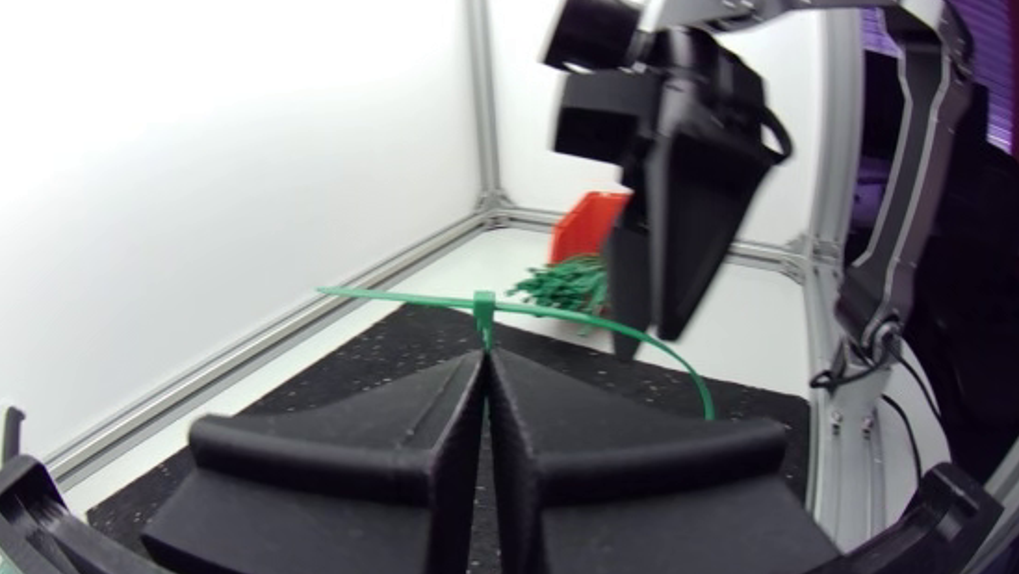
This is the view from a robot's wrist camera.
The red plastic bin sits 27 inches from the camera.
